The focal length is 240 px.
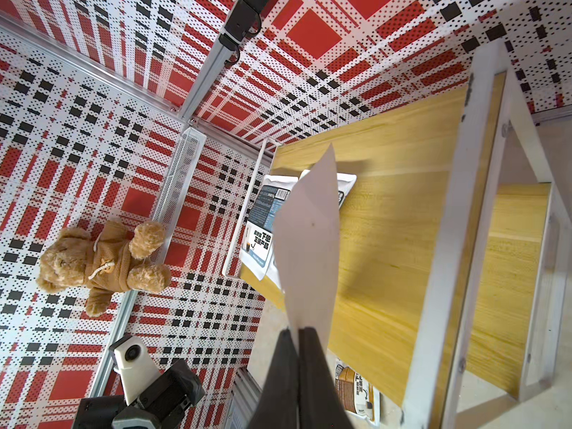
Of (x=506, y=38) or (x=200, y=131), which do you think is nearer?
(x=506, y=38)

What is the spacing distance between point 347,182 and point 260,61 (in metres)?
0.399

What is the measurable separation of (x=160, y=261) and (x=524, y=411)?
77.3cm

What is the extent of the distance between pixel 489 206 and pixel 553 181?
18.8 cm

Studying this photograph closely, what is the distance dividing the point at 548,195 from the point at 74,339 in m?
1.002

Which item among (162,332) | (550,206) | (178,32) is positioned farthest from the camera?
(162,332)

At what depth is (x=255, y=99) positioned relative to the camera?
2.054ft

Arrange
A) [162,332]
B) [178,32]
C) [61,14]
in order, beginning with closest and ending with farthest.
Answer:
[178,32] → [61,14] → [162,332]

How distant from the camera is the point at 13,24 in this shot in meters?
0.576

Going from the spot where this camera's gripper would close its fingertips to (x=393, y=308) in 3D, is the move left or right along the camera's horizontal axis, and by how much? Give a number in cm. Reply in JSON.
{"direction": "right", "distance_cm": 6.7}

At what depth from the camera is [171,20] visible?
17.65 inches

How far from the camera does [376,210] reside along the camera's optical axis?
0.190 m

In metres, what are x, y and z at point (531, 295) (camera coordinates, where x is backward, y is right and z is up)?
(-0.224, 0.239, -0.074)

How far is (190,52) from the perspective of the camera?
20.30 inches

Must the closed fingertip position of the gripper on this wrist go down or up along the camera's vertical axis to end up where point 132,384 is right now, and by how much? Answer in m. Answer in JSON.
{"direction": "down", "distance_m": 0.185}

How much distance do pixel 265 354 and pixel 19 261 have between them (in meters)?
0.698

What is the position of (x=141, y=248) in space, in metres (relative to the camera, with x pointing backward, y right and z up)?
(-0.609, -0.356, -0.077)

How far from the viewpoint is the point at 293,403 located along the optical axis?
6.3 centimetres

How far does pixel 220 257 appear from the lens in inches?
34.85

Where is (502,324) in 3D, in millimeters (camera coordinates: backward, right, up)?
(-236, 220, -104)

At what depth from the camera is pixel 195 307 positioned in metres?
0.841

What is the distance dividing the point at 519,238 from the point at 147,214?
84.8cm

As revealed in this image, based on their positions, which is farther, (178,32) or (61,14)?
(61,14)

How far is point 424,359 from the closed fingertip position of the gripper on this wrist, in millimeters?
77

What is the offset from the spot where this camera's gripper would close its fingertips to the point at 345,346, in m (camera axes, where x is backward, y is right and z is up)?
(-0.085, 0.040, -0.044)

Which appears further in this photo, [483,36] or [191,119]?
[191,119]

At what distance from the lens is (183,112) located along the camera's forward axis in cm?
73.0
